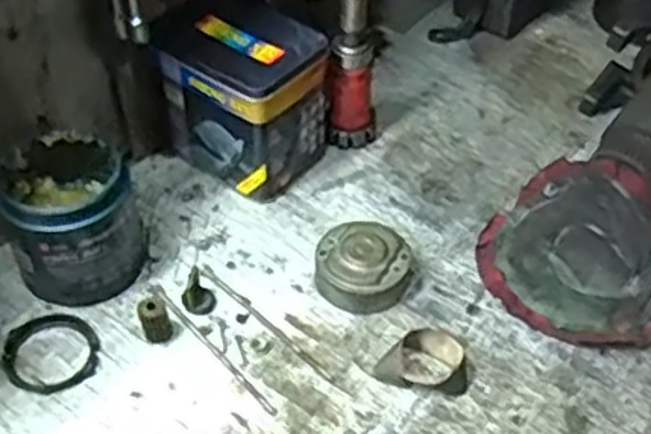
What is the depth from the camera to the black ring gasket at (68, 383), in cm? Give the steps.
Edge pixels: (1, 354), (99, 354)
True span across the line of sight ≈ 6.9 cm
Span in the image = 99 - 1 = 98 px
Focal length ≈ 890 px
Depth = focal length * true span / span in the image = 890 * 6.9 / 98 = 62.7 cm
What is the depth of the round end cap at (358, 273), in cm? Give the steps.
Edge pixels: (313, 269), (414, 269)
True span across the line of sight ≈ 7.8 cm
Span in the image = 414 - 313 = 101 px
Depth = focal length * true span / span in the image = 890 * 7.8 / 101 = 68.7 cm
